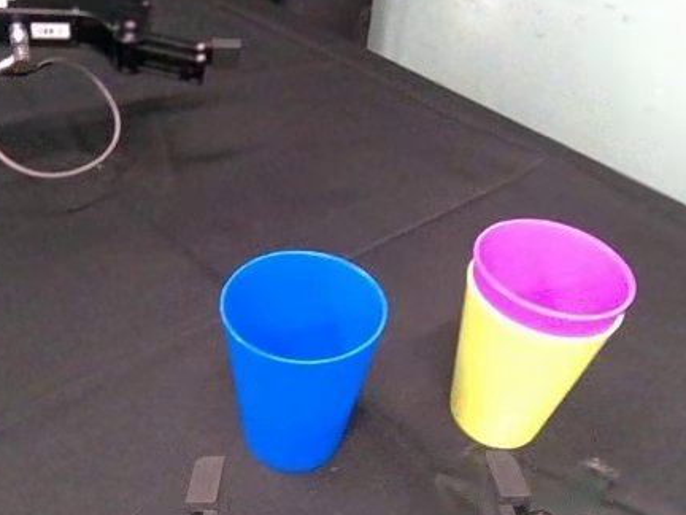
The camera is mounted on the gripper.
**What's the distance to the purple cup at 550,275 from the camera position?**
29.0 centimeters

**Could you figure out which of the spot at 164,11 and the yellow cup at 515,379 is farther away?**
The spot at 164,11

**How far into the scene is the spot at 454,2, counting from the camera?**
92.9 centimeters

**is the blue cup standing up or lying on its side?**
standing upright

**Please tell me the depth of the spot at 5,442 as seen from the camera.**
26.7 centimeters

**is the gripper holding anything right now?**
no, the gripper's fingers are apart with nothing held between them.

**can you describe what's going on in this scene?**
a few brightly colored plastic cups sit on a dark cloth-like surface, with a blue one on the left and a purple one nested inside a yellow one on the right. some black mechanical equipment with a looped cable is at the top left, and there's a pale surface in the top right corner.

